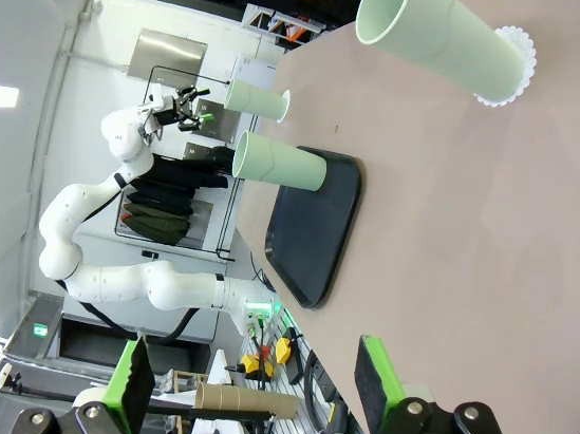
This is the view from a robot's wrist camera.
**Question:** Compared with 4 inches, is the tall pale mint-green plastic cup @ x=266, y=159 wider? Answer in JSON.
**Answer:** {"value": false}

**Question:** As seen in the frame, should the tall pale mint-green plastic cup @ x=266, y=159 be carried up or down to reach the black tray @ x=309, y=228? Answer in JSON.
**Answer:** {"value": "down"}

